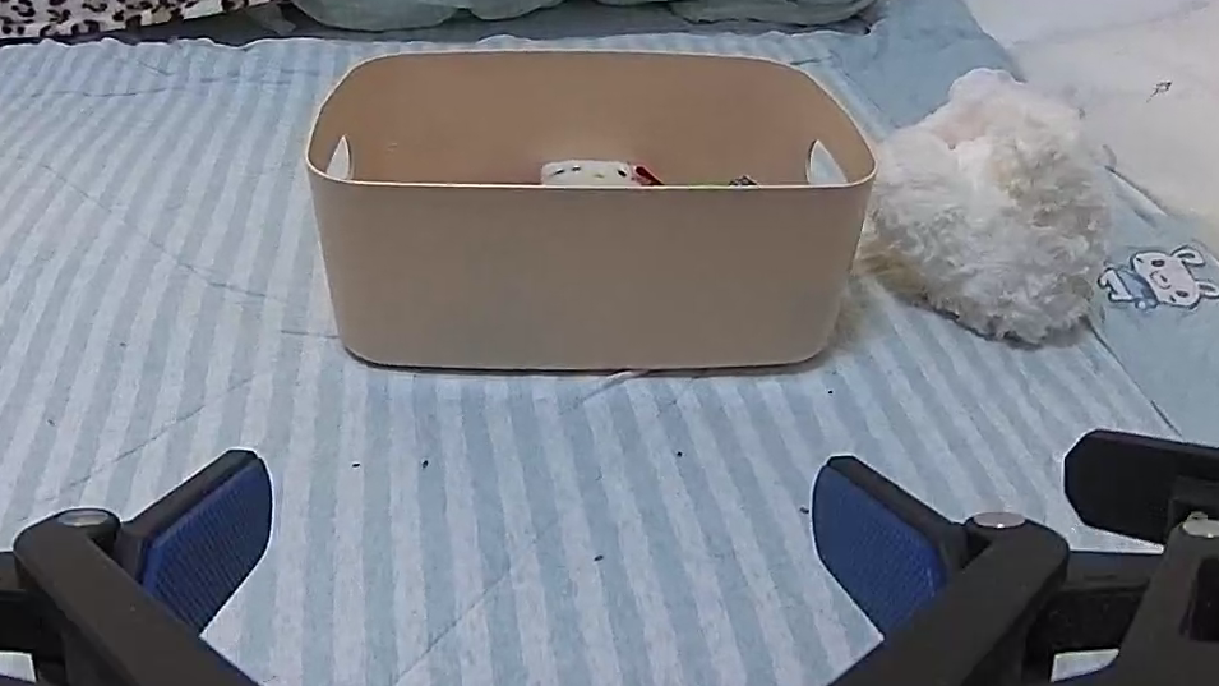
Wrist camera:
**Question:** If the robot picked up the beige plastic bin located at <590, 274>, which horizontal direction would it need to carry it to reach the white fluffy plush toy?
**Answer:** right

**Question:** Is the beige plastic bin located at <590, 274> too wide for the fingers, given they open to 50 centimeters? (yes/no)
**Answer:** No

